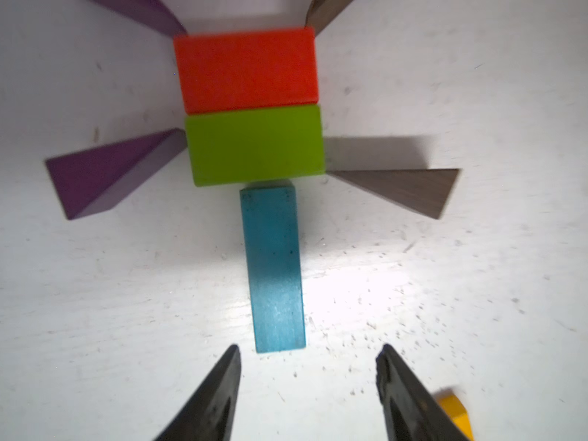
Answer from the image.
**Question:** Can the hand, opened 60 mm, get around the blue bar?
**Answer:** Yep

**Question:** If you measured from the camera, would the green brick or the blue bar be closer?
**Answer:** green brick

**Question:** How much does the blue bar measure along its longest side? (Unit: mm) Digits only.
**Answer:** 89

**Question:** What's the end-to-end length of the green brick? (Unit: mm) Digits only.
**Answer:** 59

